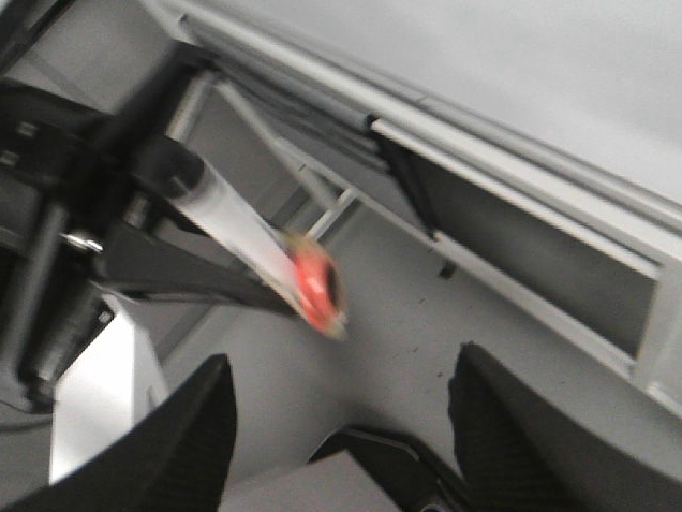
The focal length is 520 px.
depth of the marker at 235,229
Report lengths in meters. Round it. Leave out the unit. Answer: 0.19
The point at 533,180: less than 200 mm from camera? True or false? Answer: false
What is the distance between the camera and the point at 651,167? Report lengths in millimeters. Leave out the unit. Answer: 279
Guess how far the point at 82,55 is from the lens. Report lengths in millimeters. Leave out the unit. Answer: 873
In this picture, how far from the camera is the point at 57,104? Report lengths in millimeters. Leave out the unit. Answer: 198
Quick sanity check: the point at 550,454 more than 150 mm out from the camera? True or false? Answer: false
